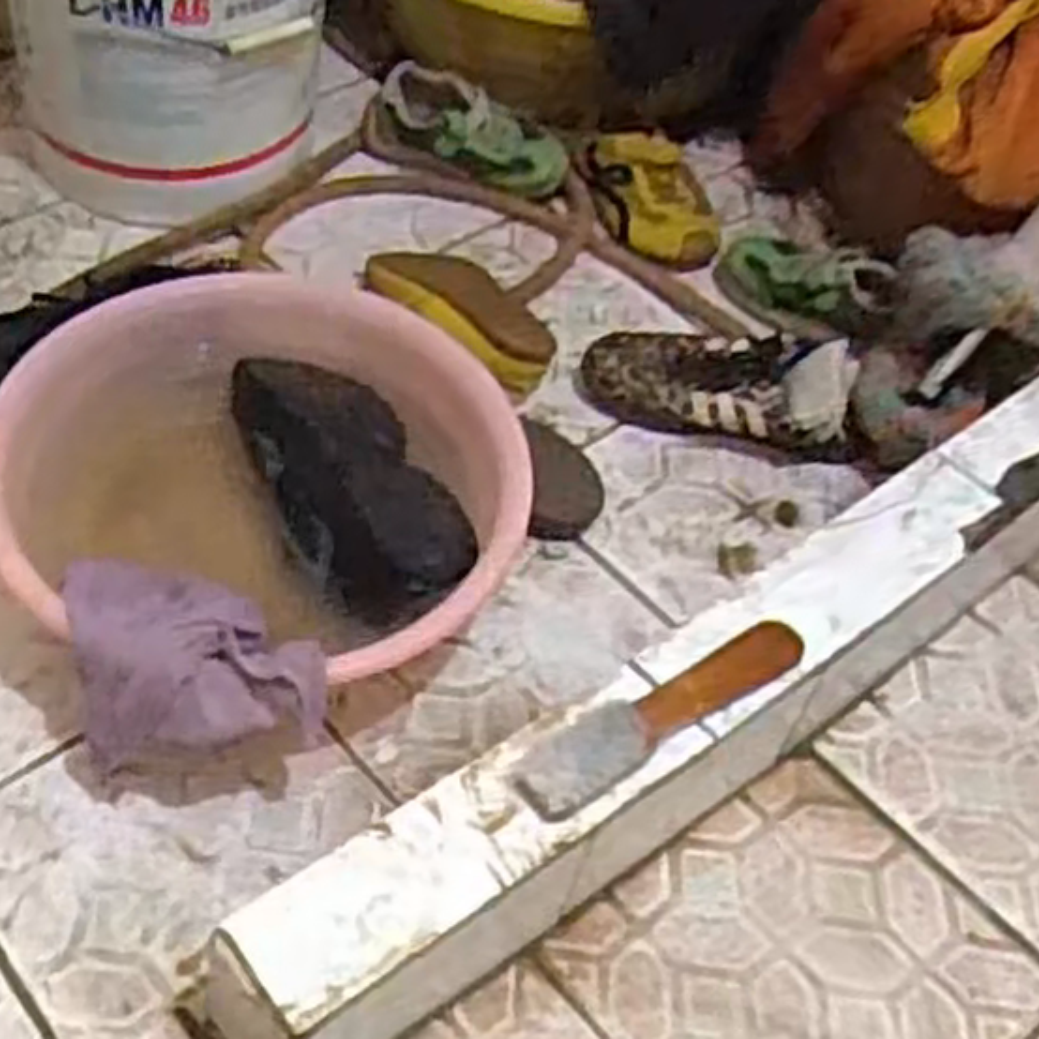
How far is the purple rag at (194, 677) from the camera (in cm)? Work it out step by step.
Opposite edges: (73, 657), (327, 659)
True size across the line of sight: about 16.0 cm
Size in pixels = sqrt((327 - 73)^2 + (659 - 657)^2) = 254 px
Focal length: about 1430 px
Distance from the camera = focal length * true size / size in pixels = 1430 * 16.0 / 254 = 90.1 cm
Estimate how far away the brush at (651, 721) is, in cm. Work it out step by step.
Opposite edges: (524, 798), (788, 625)
True size across the line of sight: about 18.3 cm
Size in pixels = sqrt((788 - 524)^2 + (798 - 625)^2) = 316 px
Distance from the camera = focal length * true size / size in pixels = 1430 * 18.3 / 316 = 82.8 cm
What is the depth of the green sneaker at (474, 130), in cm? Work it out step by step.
Opposite edges: (380, 88), (567, 174)
True size across the line of sight: about 19.1 cm
Size in pixels = sqrt((567 - 380)^2 + (174 - 88)^2) = 206 px
Distance from the camera = focal length * true size / size in pixels = 1430 * 19.1 / 206 = 132.6 cm
